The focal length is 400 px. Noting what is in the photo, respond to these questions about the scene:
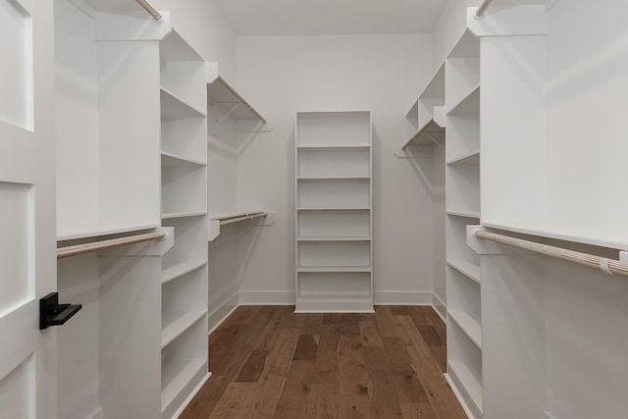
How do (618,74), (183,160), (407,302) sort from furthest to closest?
(407,302)
(183,160)
(618,74)

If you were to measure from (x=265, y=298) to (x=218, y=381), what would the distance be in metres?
1.77

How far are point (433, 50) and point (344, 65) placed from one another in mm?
888

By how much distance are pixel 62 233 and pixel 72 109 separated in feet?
2.22

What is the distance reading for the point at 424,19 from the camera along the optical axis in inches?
147

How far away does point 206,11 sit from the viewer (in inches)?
127

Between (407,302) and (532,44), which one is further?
(407,302)

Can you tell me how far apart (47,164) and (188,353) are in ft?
5.86

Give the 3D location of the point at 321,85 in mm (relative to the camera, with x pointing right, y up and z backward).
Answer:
(75, 1265, -4082)

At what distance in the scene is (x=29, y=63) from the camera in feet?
2.59

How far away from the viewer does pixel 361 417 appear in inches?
76.6

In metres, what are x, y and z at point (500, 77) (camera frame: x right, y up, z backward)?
(0.85, 0.60, -1.81)

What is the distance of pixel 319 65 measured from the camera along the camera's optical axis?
13.4 ft

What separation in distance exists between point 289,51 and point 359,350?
9.75 ft

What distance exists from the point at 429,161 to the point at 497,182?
2.25 metres

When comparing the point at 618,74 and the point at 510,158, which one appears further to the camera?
the point at 510,158

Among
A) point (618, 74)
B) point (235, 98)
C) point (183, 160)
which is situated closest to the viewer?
point (618, 74)

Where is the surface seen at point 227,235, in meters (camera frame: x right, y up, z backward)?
(-0.82, -0.24, -3.76)

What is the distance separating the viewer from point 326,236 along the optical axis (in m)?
4.01

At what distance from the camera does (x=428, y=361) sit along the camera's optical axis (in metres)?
2.62

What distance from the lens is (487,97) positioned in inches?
71.2

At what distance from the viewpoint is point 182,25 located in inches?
107
